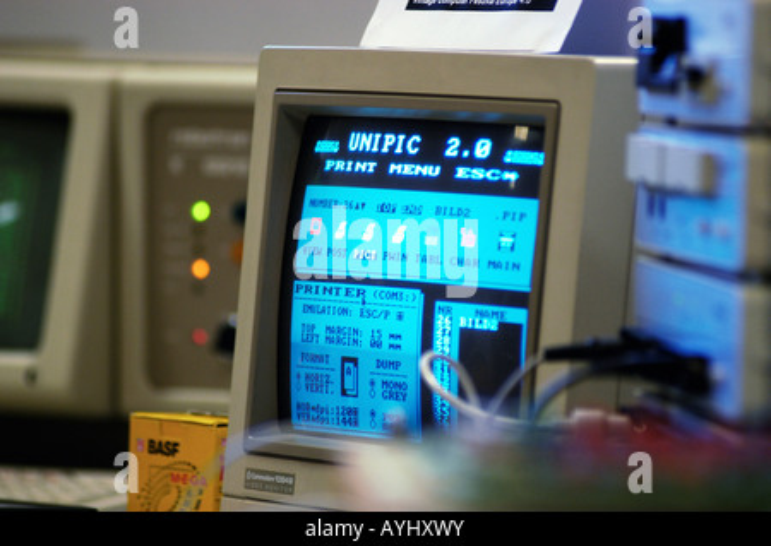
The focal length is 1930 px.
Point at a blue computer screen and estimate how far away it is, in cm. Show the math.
Location: (406, 267)
Edges: (334, 432), (468, 124)
Size in pixels = sqrt((468 - 334)^2 + (432 - 124)^2) = 336 px
Physical size ≈ 22.6 cm
Depth = focal length * physical size / size in pixels = 1930 * 22.6 / 336 = 129.8 cm
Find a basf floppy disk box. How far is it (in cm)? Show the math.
Location: (177, 461)
Edges: (170, 510), (185, 413)
Size in pixels = sqrt((185 - 170)^2 + (510 - 413)^2) = 98 px
Physical size ≈ 7.2 cm
Depth = focal length * physical size / size in pixels = 1930 * 7.2 / 98 = 141.8 cm
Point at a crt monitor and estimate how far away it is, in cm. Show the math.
Location: (415, 243)
Edges: (223, 507), (576, 59)
Size in pixels = sqrt((576 - 223)^2 + (507 - 59)^2) = 570 px
Physical size ≈ 38.4 cm
Depth = focal length * physical size / size in pixels = 1930 * 38.4 / 570 = 130.0 cm
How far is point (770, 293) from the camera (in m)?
1.004
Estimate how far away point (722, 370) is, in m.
1.025
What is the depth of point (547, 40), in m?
1.308
